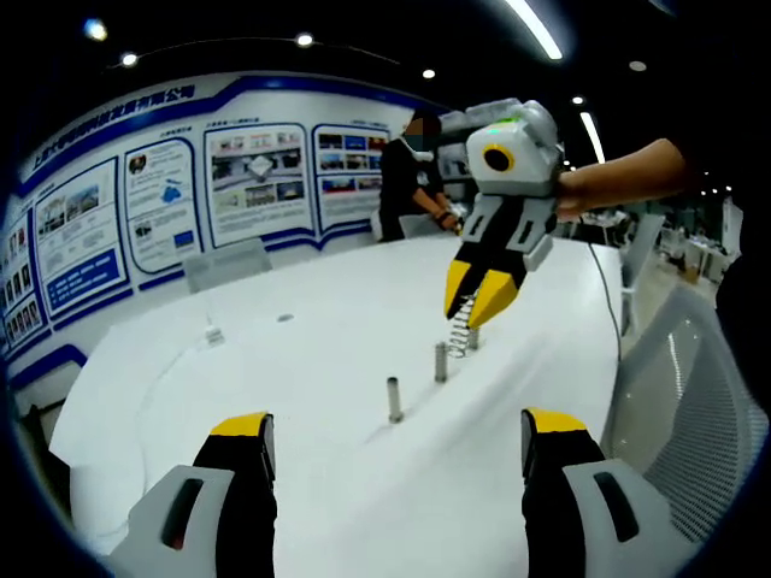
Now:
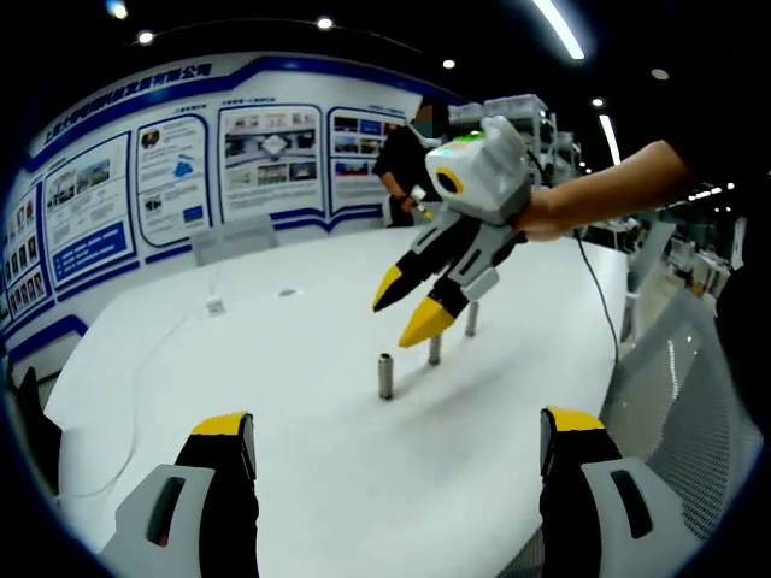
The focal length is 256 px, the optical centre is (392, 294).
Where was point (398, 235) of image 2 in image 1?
[392, 249]
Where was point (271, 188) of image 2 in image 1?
[260, 209]
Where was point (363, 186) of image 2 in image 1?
[351, 202]
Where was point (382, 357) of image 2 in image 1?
[390, 380]
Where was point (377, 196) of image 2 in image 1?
[365, 212]
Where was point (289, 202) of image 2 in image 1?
[279, 223]
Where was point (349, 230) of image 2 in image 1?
[342, 247]
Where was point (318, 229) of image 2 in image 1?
[309, 248]
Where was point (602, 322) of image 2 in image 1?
[605, 319]
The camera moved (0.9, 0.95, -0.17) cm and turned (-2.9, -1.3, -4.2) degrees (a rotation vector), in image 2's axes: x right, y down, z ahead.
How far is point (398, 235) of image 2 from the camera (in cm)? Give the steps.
In image 1: (392, 249)
Lens distortion: small
Corrected for the turn = (392, 249) rotated by (2.9, 1.3, 4.2) degrees = (402, 236)
Disparity in x = 402 − 398 = 4 px, too small to triangulate
Estimated depth ≈ 118.2 cm
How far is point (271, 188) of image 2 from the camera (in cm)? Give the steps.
In image 1: (260, 209)
Lens distortion: too large to triangulate
Estimated depth ≈ 187.9 cm
